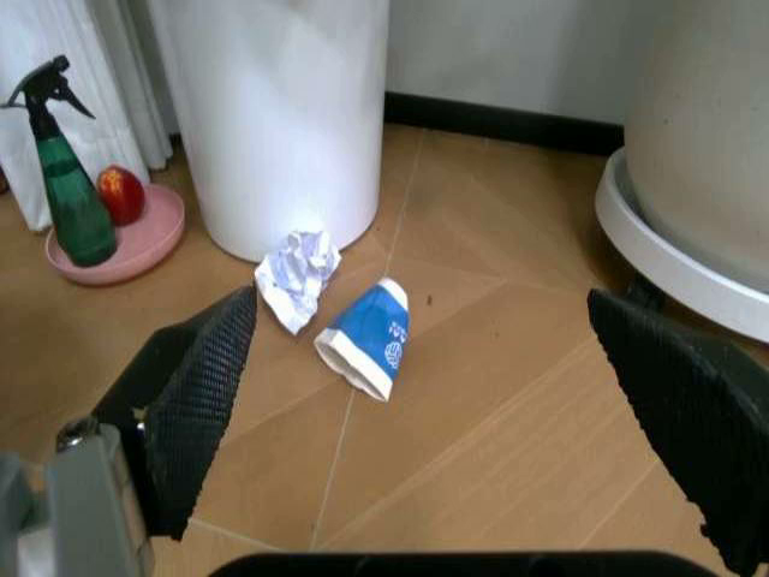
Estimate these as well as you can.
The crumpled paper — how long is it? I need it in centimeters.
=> 13.4 cm
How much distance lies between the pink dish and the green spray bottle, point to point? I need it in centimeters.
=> 10.7 cm
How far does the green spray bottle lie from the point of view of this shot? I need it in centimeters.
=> 58.5 cm
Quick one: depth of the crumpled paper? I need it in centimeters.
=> 57.6 cm
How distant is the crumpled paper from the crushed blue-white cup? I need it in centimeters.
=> 13.8 cm
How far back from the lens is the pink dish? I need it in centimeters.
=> 65.7 cm
